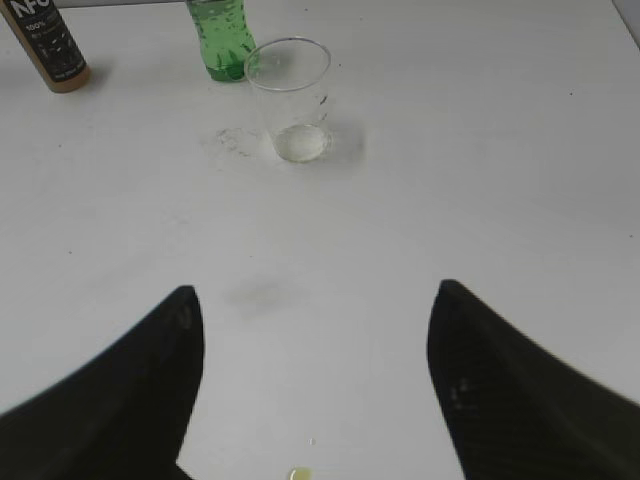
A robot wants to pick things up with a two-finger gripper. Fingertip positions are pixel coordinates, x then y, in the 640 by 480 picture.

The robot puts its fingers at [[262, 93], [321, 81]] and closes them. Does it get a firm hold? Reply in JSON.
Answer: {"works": false, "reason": "too_narrow"}

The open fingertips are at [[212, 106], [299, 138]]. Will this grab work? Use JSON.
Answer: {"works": false, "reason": "slips"}

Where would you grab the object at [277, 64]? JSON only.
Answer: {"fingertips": [[241, 95], [341, 79]]}

